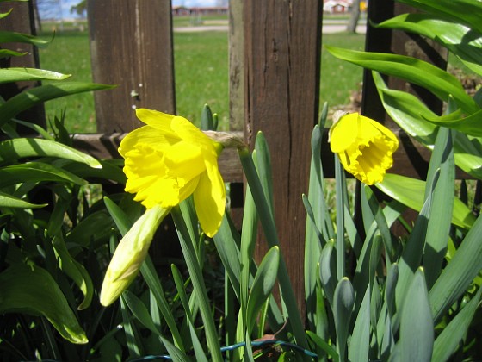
The pale green bud sheath lies at roughly 562 mm from the camera.
The point at (372, 164) sits 636 mm from the camera.
The depth of the point at (141, 140) is 593 mm.
